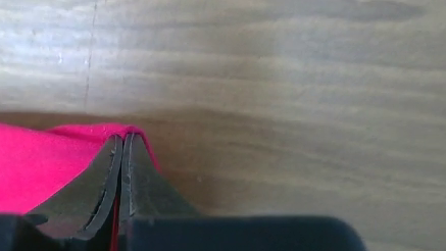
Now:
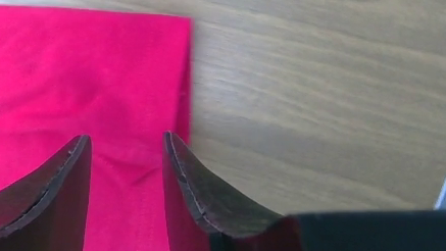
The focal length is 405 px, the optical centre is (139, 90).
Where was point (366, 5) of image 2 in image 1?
[407, 24]
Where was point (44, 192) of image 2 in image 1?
on the gripper
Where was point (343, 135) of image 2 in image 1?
[401, 193]
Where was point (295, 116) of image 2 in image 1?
[332, 176]
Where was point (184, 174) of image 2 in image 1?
on the gripper
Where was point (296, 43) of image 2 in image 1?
[318, 86]
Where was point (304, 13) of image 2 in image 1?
[323, 48]
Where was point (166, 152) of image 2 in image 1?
on the gripper
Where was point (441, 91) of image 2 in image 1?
out of view
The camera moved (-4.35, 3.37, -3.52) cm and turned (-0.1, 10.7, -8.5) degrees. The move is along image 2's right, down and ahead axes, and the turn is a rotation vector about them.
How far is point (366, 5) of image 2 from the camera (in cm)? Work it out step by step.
Same point in image 1: (407, 24)
Lens distortion: small
Corrected for the turn = (407, 24) rotated by (0.1, -10.7, 8.5) degrees = (315, 61)
Parallax in y = 61 − 5 = 56 px
Pixels from centre = 61 − 90 = -29 px
Depth = (focal length × move down − pixels from centre × move ahead) / parallax = (405 × 3.37 − (-29) × (-3.52)) / 56 = (1364.85 − 102.08) / 56 = 1262.77 / 56 = 22.5 cm
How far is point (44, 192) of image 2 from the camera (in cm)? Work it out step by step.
Same point in image 1: it moves with the camera, so can't triangulate
Depth ≈ 9.0 cm
